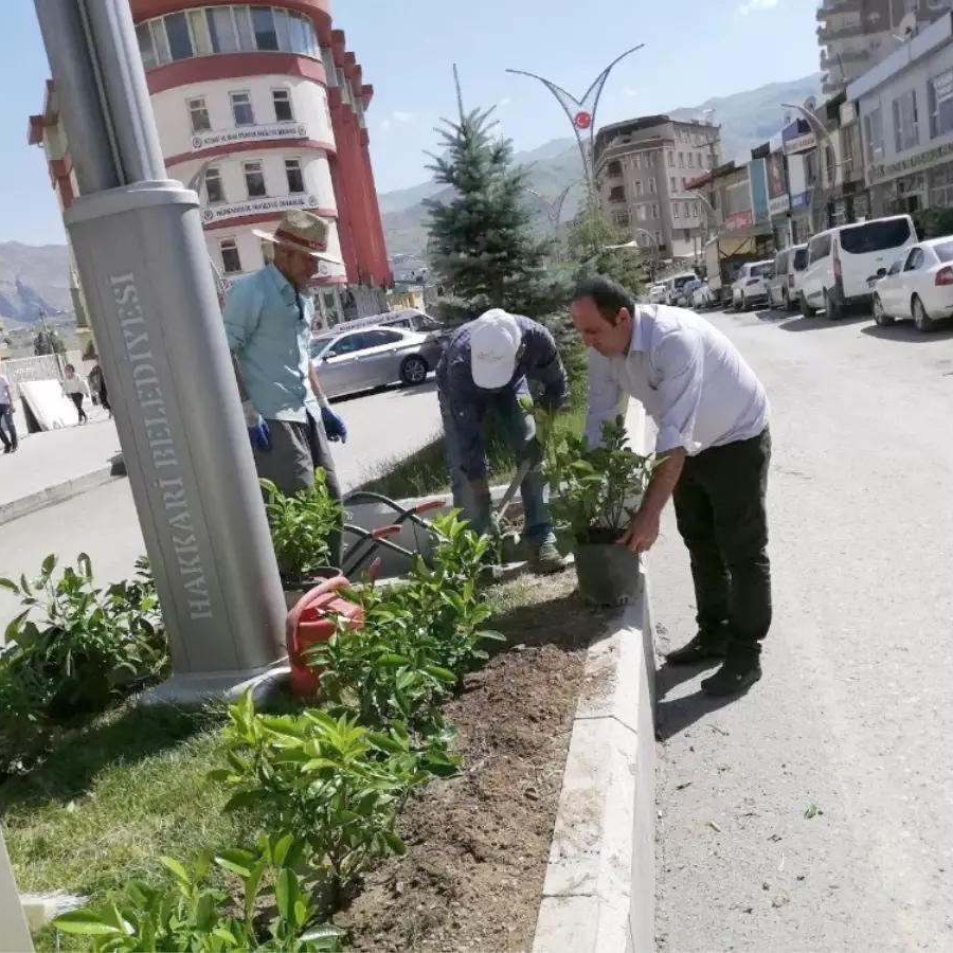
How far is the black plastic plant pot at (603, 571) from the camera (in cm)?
403.1
